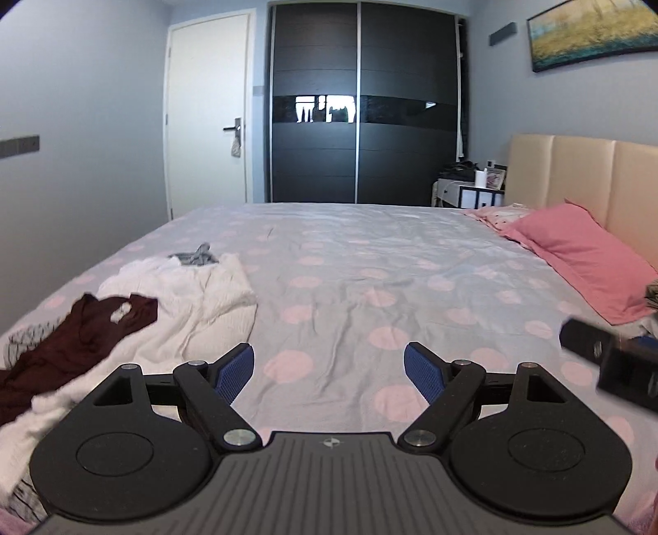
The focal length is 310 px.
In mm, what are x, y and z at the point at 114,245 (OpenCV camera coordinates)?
(-1544, -204, 1788)

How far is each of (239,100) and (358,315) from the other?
237.8cm

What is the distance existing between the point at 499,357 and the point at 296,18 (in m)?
2.880

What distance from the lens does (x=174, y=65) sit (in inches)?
80.26

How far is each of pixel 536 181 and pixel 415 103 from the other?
1.370 meters

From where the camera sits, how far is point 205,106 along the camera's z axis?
87.29 inches

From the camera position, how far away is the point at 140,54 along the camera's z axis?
5.298 feet

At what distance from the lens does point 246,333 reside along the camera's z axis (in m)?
0.492

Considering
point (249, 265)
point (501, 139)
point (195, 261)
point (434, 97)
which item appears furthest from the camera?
point (434, 97)

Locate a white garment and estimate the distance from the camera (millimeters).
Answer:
[197,296], 518 millimeters

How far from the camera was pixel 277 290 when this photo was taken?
68.4 cm

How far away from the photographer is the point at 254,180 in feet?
8.189

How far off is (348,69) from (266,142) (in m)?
0.948

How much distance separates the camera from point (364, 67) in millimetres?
2180

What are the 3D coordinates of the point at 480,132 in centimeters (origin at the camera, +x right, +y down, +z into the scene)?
(123.7, -117.0, 215.1)

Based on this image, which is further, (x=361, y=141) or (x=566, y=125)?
(x=361, y=141)

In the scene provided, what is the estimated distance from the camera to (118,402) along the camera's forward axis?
0.071m

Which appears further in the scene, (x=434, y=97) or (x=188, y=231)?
(x=434, y=97)

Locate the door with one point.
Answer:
[207,115]

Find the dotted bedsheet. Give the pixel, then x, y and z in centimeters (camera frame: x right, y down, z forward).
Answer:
[349,268], at (4.8, -1.5, 82.2)
